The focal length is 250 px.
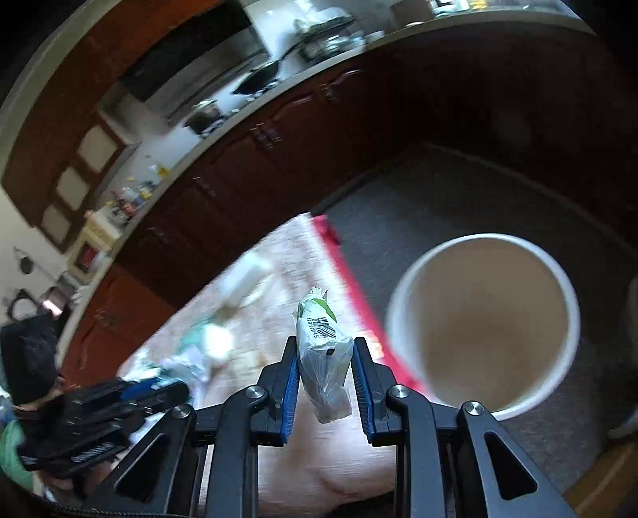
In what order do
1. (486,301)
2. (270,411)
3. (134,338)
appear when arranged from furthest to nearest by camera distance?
(134,338), (486,301), (270,411)

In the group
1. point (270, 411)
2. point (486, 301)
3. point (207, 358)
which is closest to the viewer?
point (270, 411)

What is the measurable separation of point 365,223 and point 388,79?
90.7 cm

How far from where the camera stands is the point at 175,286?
139.4 cm

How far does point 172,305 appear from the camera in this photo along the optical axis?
1.459 m

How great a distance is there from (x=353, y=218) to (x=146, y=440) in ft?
4.334

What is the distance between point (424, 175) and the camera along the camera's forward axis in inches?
47.06

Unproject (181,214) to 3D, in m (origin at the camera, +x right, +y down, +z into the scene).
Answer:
(-0.775, -0.382, 1.162)

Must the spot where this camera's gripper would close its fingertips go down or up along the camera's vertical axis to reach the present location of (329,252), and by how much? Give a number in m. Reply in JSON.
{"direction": "up", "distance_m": 0.083}

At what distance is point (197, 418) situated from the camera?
61 millimetres

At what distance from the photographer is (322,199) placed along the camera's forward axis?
4.680ft

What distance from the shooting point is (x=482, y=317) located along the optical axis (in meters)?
0.428

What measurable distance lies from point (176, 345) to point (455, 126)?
1.445 meters

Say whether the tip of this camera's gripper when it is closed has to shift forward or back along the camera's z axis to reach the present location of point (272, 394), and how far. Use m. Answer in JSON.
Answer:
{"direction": "back", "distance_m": 0.054}

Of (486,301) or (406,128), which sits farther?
(406,128)

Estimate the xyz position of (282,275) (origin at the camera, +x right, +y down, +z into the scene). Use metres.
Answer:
(-0.061, -0.013, 0.374)

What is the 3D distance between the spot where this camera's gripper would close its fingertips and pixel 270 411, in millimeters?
63

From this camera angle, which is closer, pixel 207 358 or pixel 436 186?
pixel 207 358

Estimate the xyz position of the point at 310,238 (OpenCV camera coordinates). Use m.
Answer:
(-0.019, -0.073, 0.388)

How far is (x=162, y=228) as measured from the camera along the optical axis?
1.158 meters

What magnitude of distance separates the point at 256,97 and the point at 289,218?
0.817 m

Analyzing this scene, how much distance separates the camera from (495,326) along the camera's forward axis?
40.5cm

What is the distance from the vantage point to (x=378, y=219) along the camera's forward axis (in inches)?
46.30

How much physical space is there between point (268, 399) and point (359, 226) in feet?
3.998

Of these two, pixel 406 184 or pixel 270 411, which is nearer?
pixel 270 411

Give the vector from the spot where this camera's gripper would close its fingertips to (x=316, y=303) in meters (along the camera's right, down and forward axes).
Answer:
(-0.004, -0.025, 0.013)

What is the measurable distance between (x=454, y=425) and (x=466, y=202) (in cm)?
114.3
